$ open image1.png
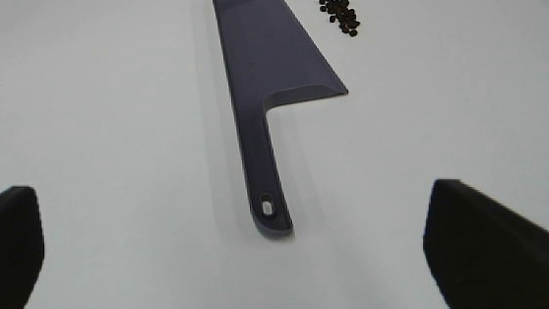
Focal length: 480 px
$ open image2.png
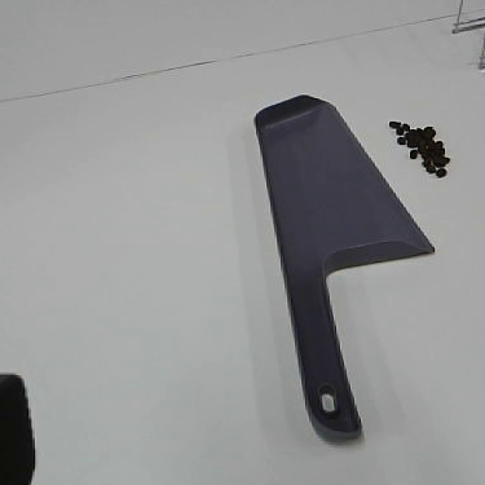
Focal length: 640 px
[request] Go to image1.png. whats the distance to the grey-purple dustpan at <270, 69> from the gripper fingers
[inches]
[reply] 16.0 in
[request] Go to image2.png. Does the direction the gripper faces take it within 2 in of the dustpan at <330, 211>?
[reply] No
